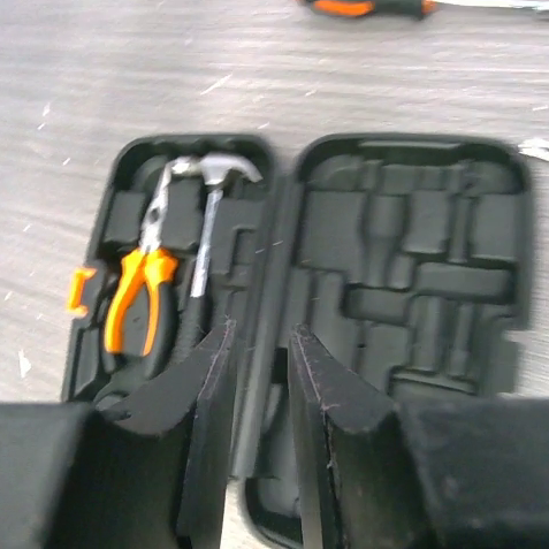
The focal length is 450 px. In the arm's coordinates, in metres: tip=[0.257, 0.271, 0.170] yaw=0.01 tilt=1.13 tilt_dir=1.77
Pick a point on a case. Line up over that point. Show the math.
Case: at (393, 243)
Where the gripper would land: (355, 355)
Error right in the image: about 0.031 m
Error up in the image: about 0.067 m
Image right, in the arm's axes = (cos(yaw), sin(yaw)) = (cos(0.01), sin(0.01)) = (1.000, 0.010)
Image up, in the arm's axes = (-sin(yaw), cos(yaw)) = (-0.010, 1.000)
Move = error right * image right + error up * image up = 0.031 * (1.000, 0.010) + 0.067 * (-0.010, 1.000) = (0.030, 0.067) m
New position = tip + move = (0.257, 0.271) + (0.030, 0.067) = (0.287, 0.338) m
Length of the move = sqrt(0.030^2 + 0.067^2) = 0.073 m
Lined up before moving (within 0.02 m)? 0.073 >= 0.02, so no
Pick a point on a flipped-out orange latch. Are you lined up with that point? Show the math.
Flipped-out orange latch: at (83, 273)
Where the gripper would land: (355, 355)
Error right in the image: about -0.201 m
Error up in the image: about 0.064 m
Image right, in the arm's axes = (cos(yaw), sin(yaw)) = (cos(0.01), sin(0.01)) = (1.000, 0.010)
Image up, in the arm's axes = (-sin(yaw), cos(yaw)) = (-0.010, 1.000)
Move = error right * image right + error up * image up = -0.201 * (1.000, 0.010) + 0.064 * (-0.010, 1.000) = (-0.202, 0.062) m
New position = tip + move = (0.257, 0.271) + (-0.202, 0.062) = (0.055, 0.333) m
Length of the move = sqrt((-0.202)^2 + 0.062^2) = 0.211 m
Lined up (within 0.02 m)? 0.211 >= 0.02, so no
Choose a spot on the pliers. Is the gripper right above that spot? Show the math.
Pliers: at (150, 266)
Where the gripper would land: (355, 355)
Error right in the image: about -0.140 m
Error up in the image: about 0.064 m
Image right, in the arm's axes = (cos(yaw), sin(yaw)) = (cos(0.01), sin(0.01)) = (1.000, 0.010)
Image up, in the arm's axes = (-sin(yaw), cos(yaw)) = (-0.010, 1.000)
Move = error right * image right + error up * image up = -0.140 * (1.000, 0.010) + 0.064 * (-0.010, 1.000) = (-0.141, 0.063) m
New position = tip + move = (0.257, 0.271) + (-0.141, 0.063) = (0.116, 0.334) m
Length of the move = sqrt((-0.141)^2 + 0.063^2) = 0.154 m
Lined up (within 0.02 m)? 0.154 >= 0.02, so no
